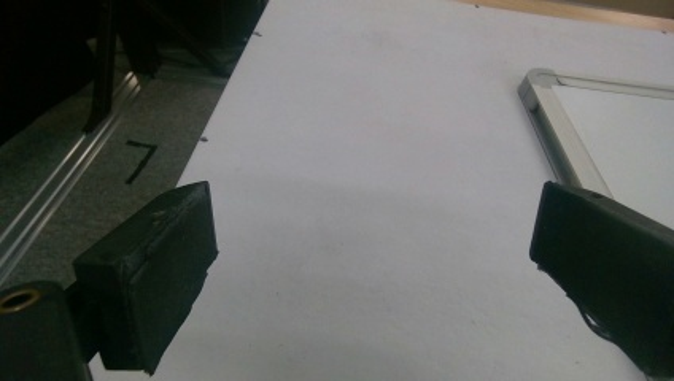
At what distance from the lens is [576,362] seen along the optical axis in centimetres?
13.7

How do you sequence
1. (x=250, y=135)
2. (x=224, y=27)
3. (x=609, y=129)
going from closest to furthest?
(x=250, y=135), (x=609, y=129), (x=224, y=27)

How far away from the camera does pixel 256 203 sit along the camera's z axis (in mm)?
167

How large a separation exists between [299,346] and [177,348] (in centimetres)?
4.4

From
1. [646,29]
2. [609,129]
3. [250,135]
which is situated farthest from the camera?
[646,29]

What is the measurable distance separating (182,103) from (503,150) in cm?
121.5

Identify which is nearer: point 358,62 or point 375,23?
point 358,62

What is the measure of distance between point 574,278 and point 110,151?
3.933ft

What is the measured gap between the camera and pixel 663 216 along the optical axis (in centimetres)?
18.4

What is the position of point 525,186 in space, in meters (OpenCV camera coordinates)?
(0.110, -0.002, 0.197)

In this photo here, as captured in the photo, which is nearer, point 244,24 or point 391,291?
point 391,291

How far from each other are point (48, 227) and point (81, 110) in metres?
0.460

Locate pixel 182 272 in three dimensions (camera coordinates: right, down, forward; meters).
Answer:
(-0.034, 0.018, 0.075)

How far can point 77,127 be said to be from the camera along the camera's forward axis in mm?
1064

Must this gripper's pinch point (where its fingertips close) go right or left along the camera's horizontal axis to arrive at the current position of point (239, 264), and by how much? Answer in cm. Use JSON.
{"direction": "left", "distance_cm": 5.2}

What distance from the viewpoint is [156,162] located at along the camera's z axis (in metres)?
1.019

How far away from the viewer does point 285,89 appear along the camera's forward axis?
0.745ft

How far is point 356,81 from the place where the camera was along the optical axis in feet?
0.799

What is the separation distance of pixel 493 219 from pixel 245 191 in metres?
0.128

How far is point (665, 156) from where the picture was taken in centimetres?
21.9

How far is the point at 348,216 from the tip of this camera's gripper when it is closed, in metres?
0.057

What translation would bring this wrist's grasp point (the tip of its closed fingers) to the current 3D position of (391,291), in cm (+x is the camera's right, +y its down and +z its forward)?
(1.3, 3.7, 3.5)

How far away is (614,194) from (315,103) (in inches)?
7.11

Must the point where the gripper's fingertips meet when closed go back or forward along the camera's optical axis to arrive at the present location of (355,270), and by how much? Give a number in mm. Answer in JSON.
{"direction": "forward", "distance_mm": 39}

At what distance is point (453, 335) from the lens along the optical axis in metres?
0.138

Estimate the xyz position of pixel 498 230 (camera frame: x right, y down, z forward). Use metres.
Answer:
(0.083, 0.021, 0.174)
